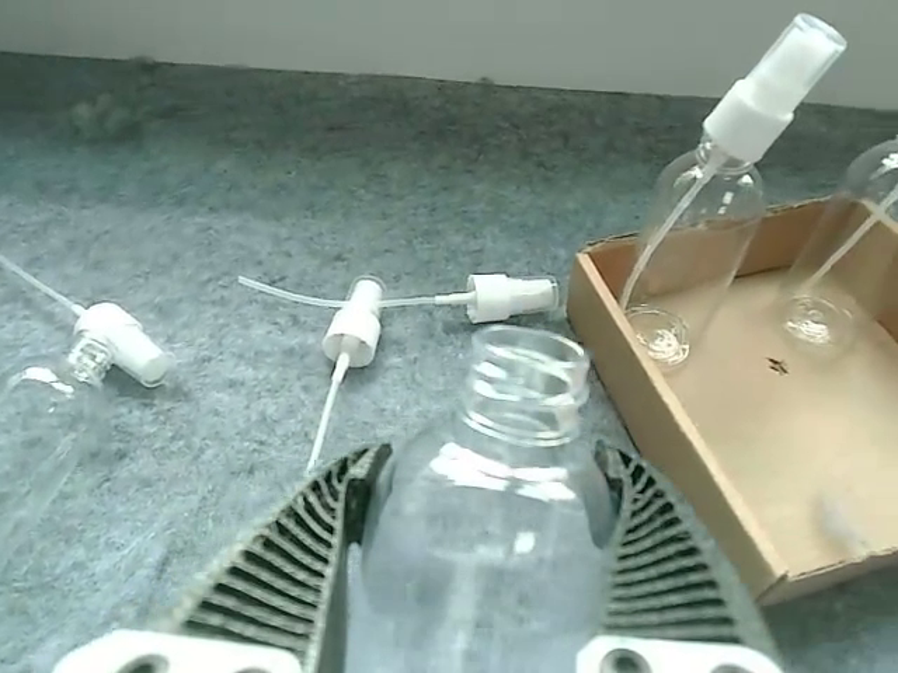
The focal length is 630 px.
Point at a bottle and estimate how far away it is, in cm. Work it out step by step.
Pixel: (709, 206)
Endpoints: (672, 162), (765, 206)
Span in pixels = sqrt((765 - 672)^2 + (206 - 162)^2) = 103 px
Actual span ≈ 3.7 cm
Distance = focal length * actual span / span in pixels = 630 * 3.7 / 103 = 22.6 cm
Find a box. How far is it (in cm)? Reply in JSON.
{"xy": [775, 438], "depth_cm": 27.0}
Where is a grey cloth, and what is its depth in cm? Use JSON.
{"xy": [157, 182], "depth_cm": 37.3}
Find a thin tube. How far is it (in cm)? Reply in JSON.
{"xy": [7, 262], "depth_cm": 32.4}
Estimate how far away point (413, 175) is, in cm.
38.4
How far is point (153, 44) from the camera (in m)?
0.458
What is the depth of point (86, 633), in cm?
21.4
